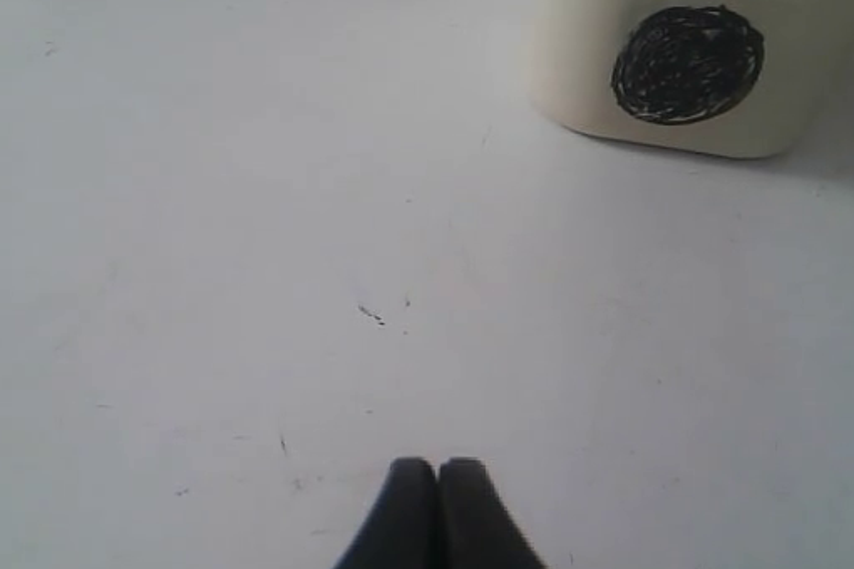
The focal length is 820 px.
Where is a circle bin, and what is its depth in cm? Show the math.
Pixel: (658, 51)
Edge pixels: (531, 46), (853, 46)
Apparent size = 853 - 531 = 322 px
True size ≈ 13.7 cm
Distance from the camera = focal length · true size / apparent size = 820 · 13.7 / 322 = 34.9 cm
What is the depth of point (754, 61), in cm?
35.4
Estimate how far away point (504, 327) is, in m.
0.314
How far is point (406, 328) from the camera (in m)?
0.307
